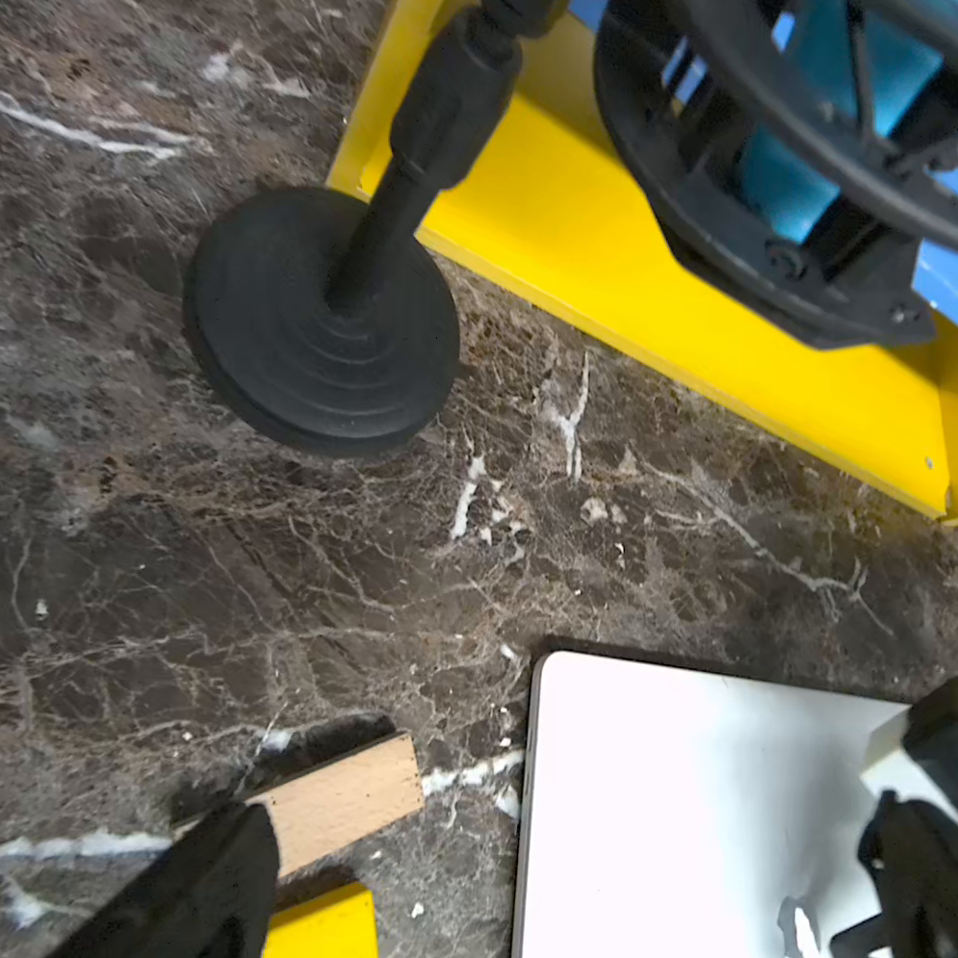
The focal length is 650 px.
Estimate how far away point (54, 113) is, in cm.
23.6
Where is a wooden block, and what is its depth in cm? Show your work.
Position in the image: (353, 794)
Endpoints: (327, 764), (360, 836)
Span in pixels = √((360 − 327)² + (836 − 764)²) = 79 px
Actual span ≈ 2.5 cm
Distance = focal length × actual span ÷ span in pixels = 650 × 2.5 ÷ 79 = 20.6 cm
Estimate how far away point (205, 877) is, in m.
0.08
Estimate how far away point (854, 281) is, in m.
0.12
